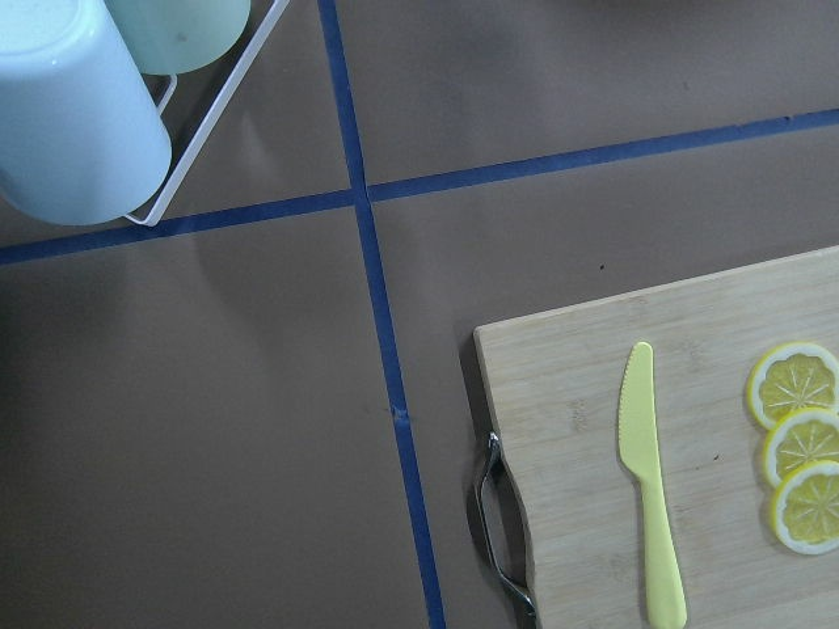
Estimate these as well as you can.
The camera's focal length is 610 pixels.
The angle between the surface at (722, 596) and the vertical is 88°.
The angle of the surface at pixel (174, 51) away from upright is 26°.
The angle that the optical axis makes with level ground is 88°.
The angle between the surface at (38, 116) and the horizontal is 59°.
